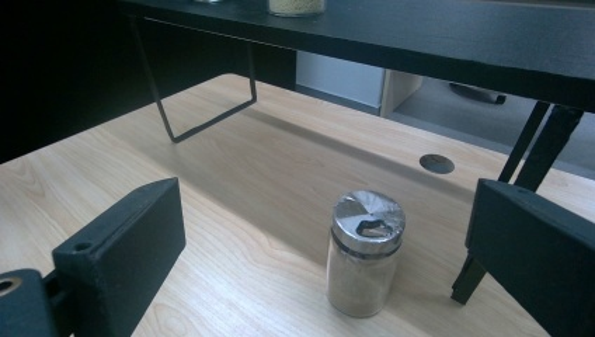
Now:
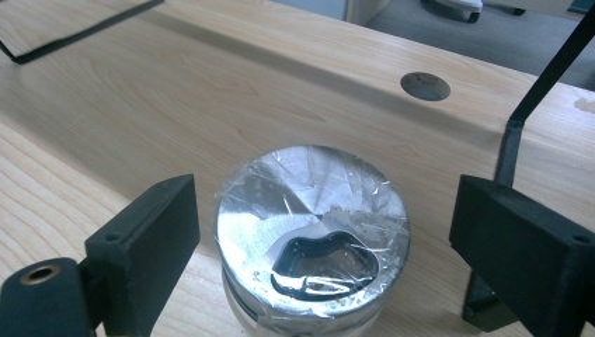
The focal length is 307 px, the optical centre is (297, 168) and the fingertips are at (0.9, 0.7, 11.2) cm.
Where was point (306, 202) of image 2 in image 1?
[367, 209]
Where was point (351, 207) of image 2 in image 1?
[383, 211]
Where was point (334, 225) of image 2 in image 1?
[377, 217]
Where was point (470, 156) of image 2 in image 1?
[465, 210]
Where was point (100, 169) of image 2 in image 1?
[232, 206]
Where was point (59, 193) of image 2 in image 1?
[212, 218]
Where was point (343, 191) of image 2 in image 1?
[380, 206]
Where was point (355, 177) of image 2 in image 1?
[384, 202]
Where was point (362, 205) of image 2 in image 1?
[387, 210]
